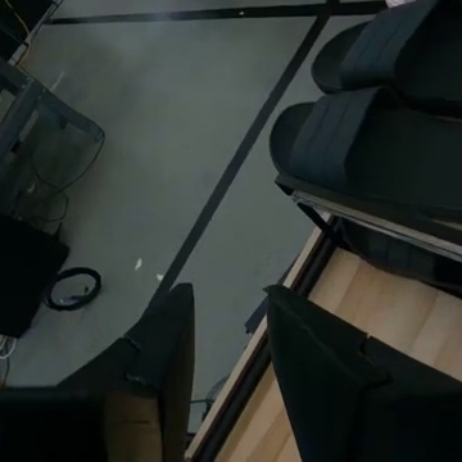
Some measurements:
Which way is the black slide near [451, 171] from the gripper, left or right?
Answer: right
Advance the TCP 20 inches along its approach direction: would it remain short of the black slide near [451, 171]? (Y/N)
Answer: N.
